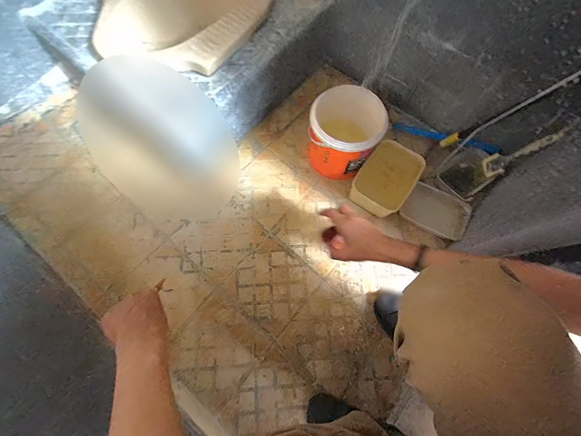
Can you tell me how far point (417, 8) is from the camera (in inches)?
24.20

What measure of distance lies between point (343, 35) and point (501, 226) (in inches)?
27.92

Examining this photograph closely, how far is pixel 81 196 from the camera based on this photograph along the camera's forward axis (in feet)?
2.398

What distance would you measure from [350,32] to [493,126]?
493mm

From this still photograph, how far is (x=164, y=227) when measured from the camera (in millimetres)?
716

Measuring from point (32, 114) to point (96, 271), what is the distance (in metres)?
0.569

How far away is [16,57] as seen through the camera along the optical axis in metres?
0.711

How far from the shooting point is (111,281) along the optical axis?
648 millimetres

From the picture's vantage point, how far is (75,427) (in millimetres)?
343

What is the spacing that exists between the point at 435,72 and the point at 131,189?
0.922 m

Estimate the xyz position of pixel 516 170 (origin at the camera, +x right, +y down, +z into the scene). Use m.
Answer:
(0.567, -0.120, 0.629)

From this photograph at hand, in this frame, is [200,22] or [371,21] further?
[200,22]

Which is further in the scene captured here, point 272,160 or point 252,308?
point 272,160

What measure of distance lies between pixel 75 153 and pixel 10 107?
0.742 feet

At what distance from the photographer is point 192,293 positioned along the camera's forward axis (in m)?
0.652

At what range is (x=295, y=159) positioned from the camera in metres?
0.790

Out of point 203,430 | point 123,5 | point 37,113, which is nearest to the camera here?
point 203,430

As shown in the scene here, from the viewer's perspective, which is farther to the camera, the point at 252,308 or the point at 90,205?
the point at 90,205

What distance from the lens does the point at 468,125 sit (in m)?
0.713

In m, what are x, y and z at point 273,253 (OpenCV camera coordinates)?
(-0.046, 0.097, 0.693)

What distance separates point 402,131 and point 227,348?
2.627ft

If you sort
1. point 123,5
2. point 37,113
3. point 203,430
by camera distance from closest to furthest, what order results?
point 203,430 → point 123,5 → point 37,113

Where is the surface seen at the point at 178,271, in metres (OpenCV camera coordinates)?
(-0.299, 0.142, 0.671)
